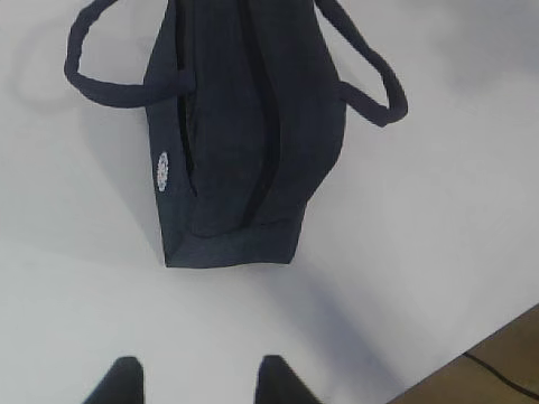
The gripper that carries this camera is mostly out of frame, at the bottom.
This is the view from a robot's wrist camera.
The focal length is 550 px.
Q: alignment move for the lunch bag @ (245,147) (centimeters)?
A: Shift 3.3 centimeters to the right and 0.7 centimeters up.
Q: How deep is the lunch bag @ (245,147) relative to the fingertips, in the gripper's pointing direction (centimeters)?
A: About 25.7 centimeters, forward only.
